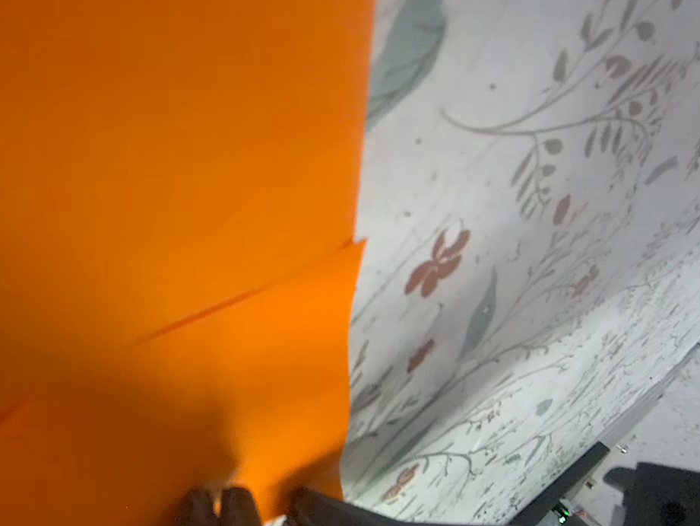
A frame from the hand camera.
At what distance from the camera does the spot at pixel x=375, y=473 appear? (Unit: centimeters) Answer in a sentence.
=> Seen from the camera, the spot at pixel x=375, y=473 lies at a depth of 15.8 centimeters.
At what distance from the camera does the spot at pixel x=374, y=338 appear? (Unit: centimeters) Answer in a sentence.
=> Seen from the camera, the spot at pixel x=374, y=338 lies at a depth of 10.9 centimeters.
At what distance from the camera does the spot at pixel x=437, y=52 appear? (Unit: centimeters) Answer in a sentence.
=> Seen from the camera, the spot at pixel x=437, y=52 lies at a depth of 7.5 centimeters.
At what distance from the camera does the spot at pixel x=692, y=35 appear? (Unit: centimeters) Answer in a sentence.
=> Seen from the camera, the spot at pixel x=692, y=35 lies at a depth of 14.0 centimeters.
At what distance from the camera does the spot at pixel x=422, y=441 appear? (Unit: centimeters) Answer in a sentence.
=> Seen from the camera, the spot at pixel x=422, y=441 lies at a depth of 17.3 centimeters.
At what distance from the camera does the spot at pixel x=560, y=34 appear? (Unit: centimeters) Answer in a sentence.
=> Seen from the camera, the spot at pixel x=560, y=34 lies at a depth of 9.6 centimeters.
